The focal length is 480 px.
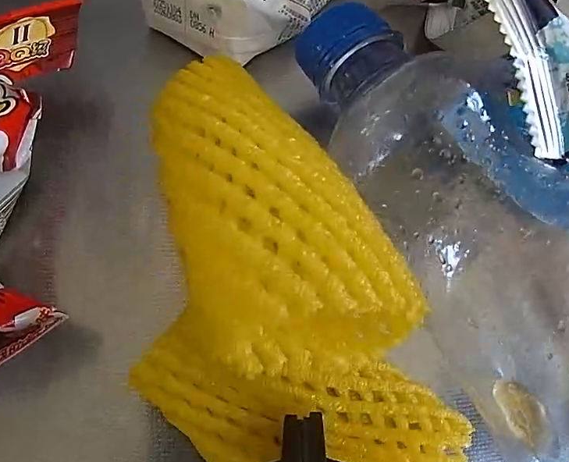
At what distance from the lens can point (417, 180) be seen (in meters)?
0.113

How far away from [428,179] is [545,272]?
0.117 feet

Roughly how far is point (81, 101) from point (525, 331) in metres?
0.157

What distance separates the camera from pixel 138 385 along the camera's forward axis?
0.118 m

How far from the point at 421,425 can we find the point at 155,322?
0.262 feet

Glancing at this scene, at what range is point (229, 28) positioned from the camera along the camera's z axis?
14.9 centimetres

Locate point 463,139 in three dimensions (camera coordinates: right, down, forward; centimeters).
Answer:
(4.2, -2.3, 10.9)

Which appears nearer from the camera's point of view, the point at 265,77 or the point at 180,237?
the point at 180,237

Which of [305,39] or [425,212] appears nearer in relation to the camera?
[425,212]

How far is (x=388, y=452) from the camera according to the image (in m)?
0.106

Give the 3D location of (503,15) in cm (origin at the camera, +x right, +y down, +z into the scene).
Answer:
(5.0, -5.3, 9.7)

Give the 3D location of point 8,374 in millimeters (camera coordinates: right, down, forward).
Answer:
(-85, 40, 124)

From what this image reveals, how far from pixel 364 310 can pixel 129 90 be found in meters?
0.117

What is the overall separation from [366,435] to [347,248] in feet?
0.149

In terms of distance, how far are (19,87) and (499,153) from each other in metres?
0.138

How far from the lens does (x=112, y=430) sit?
12.3cm

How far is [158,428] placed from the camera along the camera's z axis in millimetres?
125

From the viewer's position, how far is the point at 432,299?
4.40 inches

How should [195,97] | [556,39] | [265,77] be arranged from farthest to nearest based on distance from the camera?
[265,77]
[195,97]
[556,39]

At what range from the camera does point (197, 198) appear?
0.352 feet

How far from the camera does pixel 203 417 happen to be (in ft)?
0.366

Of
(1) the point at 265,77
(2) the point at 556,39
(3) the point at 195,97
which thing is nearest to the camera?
(2) the point at 556,39

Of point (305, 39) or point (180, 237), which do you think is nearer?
point (180, 237)
